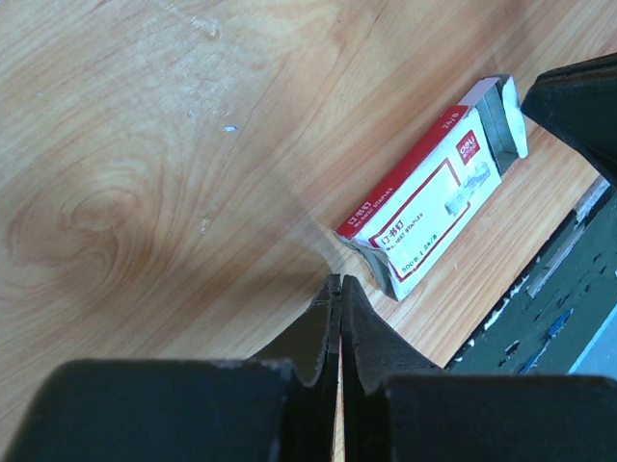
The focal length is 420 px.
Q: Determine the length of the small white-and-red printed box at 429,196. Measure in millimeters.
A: 87 mm
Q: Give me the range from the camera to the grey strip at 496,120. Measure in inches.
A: 6 in
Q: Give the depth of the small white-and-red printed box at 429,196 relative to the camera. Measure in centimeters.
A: 15 cm
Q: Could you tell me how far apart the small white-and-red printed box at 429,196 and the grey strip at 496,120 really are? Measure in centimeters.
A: 4 cm
